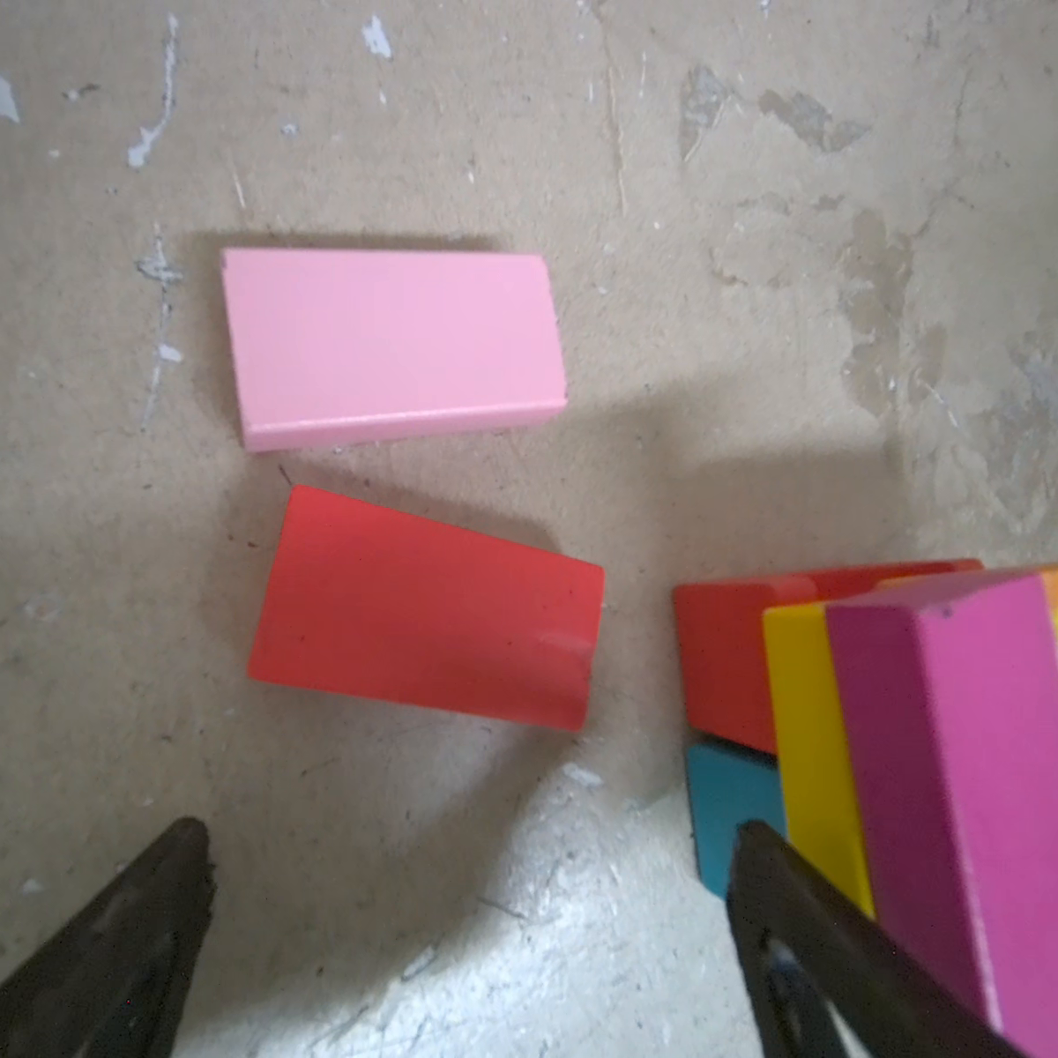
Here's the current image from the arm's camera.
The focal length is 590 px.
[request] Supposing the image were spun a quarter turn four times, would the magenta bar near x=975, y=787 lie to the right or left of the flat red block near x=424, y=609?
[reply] Right.
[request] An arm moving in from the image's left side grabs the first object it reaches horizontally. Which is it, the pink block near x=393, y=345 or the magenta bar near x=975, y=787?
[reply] The pink block.
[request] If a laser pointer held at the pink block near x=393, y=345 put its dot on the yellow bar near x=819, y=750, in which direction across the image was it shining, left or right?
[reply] Right.
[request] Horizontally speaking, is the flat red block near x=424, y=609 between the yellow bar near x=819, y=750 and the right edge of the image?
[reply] No.
